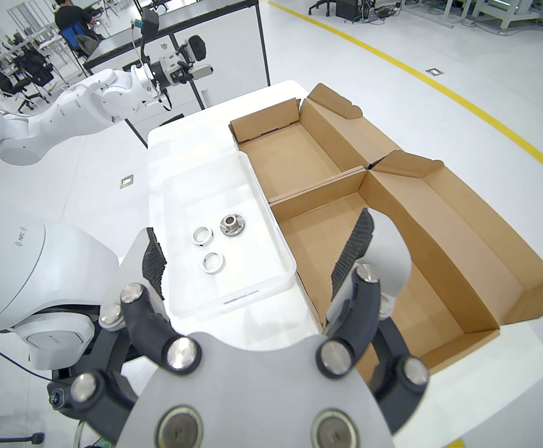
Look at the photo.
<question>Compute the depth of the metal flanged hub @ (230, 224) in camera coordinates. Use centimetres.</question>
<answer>44.0 centimetres.</answer>
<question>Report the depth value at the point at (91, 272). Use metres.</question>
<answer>0.422 metres.</answer>
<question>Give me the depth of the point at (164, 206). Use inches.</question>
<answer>16.6 inches.</answer>
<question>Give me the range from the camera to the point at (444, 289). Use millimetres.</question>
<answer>301 millimetres.</answer>
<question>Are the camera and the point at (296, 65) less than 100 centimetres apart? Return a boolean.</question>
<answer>False</answer>
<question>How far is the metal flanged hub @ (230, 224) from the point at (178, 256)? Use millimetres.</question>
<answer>121 millimetres.</answer>
